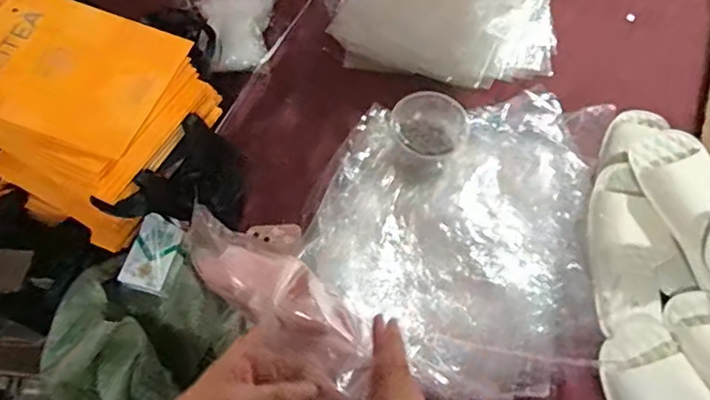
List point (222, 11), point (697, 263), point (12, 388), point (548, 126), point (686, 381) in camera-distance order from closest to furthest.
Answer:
point (686, 381) < point (697, 263) < point (548, 126) < point (222, 11) < point (12, 388)

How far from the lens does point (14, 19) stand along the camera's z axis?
758 mm

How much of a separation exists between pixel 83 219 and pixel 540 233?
623 mm

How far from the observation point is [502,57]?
36.99 inches

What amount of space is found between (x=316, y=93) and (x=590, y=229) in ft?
1.578

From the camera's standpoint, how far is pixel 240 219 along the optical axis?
81.8 cm

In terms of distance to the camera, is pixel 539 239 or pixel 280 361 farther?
pixel 539 239

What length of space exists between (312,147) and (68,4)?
404mm

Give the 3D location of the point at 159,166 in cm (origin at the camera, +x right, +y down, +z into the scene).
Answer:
(-25.9, -4.4, 74.8)

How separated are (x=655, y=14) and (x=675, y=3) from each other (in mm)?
49

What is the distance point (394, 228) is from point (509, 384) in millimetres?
248

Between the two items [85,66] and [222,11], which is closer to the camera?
[85,66]

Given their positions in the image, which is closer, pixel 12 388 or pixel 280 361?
pixel 280 361

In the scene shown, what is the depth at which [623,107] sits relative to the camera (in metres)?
0.919

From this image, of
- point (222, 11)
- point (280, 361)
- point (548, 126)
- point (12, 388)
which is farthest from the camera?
point (12, 388)

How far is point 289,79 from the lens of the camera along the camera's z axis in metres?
0.950

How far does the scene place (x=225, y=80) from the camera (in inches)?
36.51

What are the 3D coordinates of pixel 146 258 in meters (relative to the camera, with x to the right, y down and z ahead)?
(-0.287, 0.081, 0.778)

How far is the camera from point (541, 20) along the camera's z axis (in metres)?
0.983

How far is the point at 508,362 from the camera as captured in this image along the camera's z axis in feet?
2.285

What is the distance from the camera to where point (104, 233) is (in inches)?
30.78

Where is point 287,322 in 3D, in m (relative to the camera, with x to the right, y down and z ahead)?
(-0.051, 0.091, 0.421)

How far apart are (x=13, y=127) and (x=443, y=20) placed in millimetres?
704
